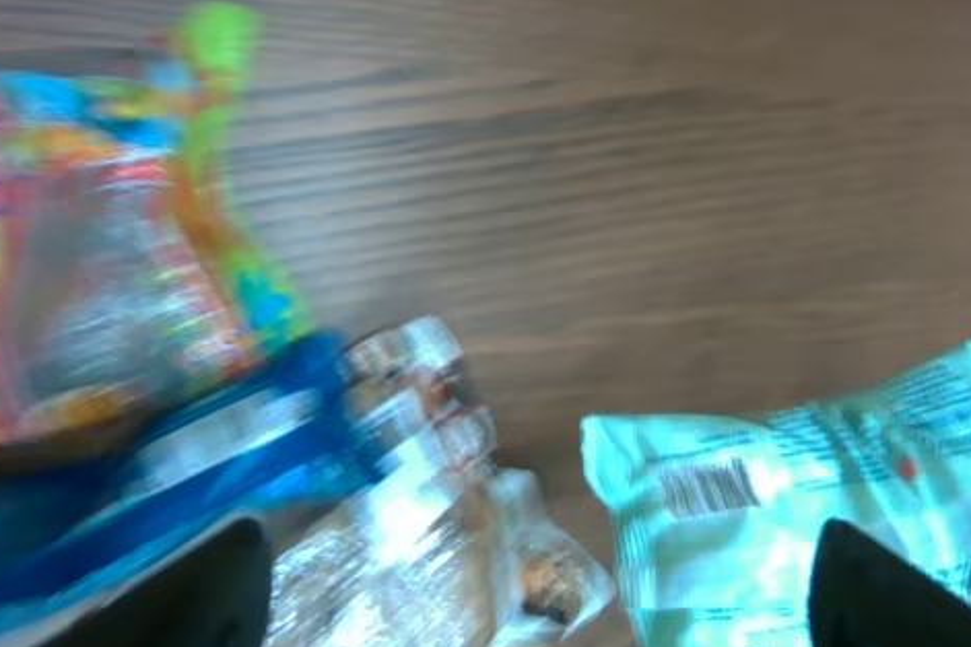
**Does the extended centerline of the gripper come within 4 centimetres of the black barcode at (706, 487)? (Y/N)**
N

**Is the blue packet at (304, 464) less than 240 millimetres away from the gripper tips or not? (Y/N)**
Y

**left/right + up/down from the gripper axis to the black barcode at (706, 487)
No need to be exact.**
right 4 centimetres and down 4 centimetres

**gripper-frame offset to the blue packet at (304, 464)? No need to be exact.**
left 8 centimetres, down 7 centimetres and forward 11 centimetres

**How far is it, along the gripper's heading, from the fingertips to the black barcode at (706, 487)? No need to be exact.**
6 centimetres

